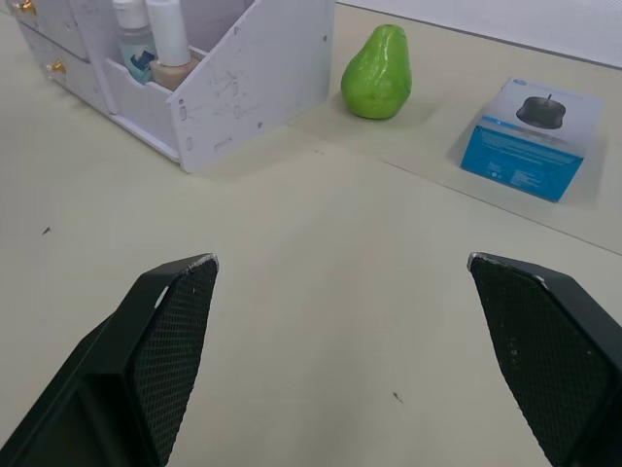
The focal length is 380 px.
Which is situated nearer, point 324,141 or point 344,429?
point 344,429

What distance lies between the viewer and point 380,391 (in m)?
0.188

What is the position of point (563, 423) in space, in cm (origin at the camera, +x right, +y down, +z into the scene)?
(4.4, 3.4, 6.7)

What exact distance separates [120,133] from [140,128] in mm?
41

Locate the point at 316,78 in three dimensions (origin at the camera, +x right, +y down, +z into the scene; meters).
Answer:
(0.002, -0.154, 0.393)

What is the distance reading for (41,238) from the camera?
25.7cm

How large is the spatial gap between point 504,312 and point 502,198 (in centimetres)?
24.7

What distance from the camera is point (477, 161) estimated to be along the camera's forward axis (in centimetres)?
31.9

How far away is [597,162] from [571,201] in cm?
7.3

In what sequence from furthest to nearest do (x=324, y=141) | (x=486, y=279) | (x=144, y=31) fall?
1. (x=324, y=141)
2. (x=144, y=31)
3. (x=486, y=279)

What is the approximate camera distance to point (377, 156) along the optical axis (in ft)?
1.127

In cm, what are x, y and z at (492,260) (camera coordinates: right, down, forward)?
(4.3, 0.8, 9.3)

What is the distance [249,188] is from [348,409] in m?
0.184

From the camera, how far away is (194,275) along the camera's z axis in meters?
0.084

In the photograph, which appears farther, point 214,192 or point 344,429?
point 214,192

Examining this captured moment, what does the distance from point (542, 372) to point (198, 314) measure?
7.2 cm

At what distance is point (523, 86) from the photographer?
351 mm

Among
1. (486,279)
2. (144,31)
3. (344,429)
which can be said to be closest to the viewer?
(486,279)

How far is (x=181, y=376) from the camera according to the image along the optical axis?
7.6 cm

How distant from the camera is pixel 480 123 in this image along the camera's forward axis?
307 millimetres

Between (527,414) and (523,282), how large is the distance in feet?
0.088

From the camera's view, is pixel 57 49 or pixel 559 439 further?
pixel 57 49

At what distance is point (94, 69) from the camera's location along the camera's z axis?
0.322 meters
